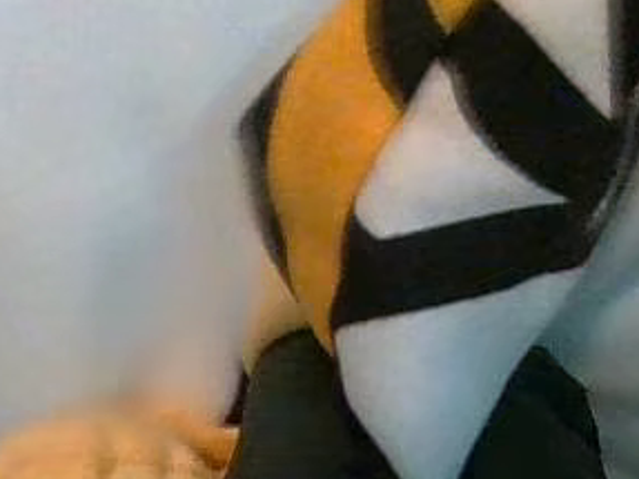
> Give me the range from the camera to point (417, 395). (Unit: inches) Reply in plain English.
From the lens, point (417, 395) is about 2.5 in away.
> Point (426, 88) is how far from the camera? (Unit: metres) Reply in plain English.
From where the picture was taken, point (426, 88) is about 0.063 m away.
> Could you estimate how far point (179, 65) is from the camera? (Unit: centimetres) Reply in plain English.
Measured from the camera, point (179, 65) is 9.3 cm away.
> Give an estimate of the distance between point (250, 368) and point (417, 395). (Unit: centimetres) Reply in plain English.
The 3D distance between point (250, 368) and point (417, 395) comes to 4.0 cm.
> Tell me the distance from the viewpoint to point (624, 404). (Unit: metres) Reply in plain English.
From the viewpoint of this photo, point (624, 404) is 0.082 m away.
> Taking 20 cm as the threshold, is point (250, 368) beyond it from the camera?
no
